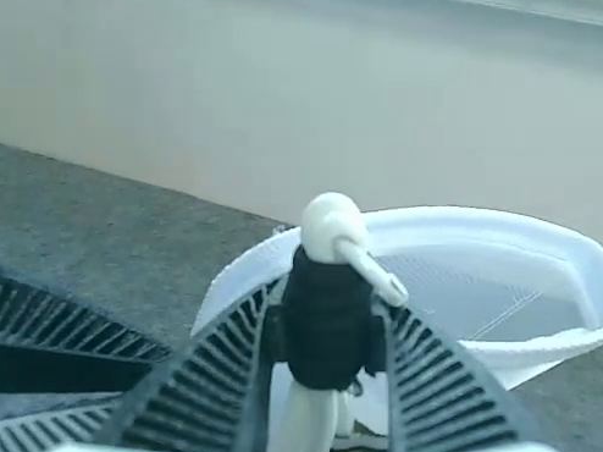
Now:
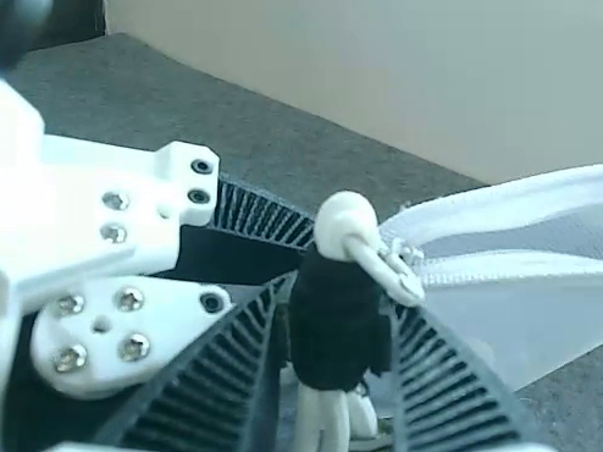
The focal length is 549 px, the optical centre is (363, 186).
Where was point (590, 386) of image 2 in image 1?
hidden
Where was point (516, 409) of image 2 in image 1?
on the gripper
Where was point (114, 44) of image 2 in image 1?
out of view
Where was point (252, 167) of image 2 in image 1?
[88, 252]
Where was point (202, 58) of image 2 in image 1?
[28, 137]
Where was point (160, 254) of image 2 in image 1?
out of view
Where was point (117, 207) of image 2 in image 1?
out of view
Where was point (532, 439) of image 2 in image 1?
on the gripper
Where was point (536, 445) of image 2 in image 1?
on the gripper
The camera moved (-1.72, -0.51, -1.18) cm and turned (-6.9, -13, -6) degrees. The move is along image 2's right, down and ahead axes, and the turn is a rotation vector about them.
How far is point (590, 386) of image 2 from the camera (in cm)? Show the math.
Same point in image 1: hidden, so can't triangulate
Depth: about 35.5 cm
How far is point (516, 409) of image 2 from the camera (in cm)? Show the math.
Same point in image 1: it moves with the camera, so can't triangulate
Depth: about 8.3 cm
